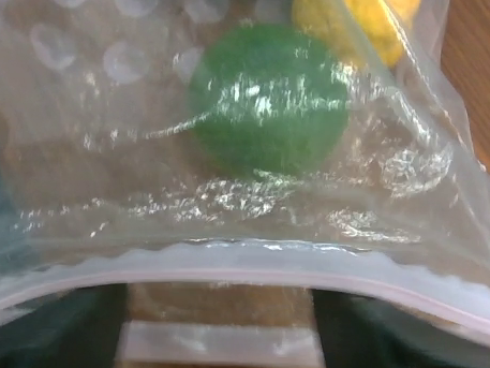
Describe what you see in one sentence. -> A clear plastic bag lies over a brown surface, with a round green object and part of a yellow object visible through it, and two dark gripper fingers at the bottom edge.
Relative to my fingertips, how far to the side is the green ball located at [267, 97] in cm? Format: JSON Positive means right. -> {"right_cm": 2.0}
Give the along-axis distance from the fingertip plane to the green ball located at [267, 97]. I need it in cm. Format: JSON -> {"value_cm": 7.0}
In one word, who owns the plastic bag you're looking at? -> Unknown
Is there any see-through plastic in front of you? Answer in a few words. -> Yes, there is.
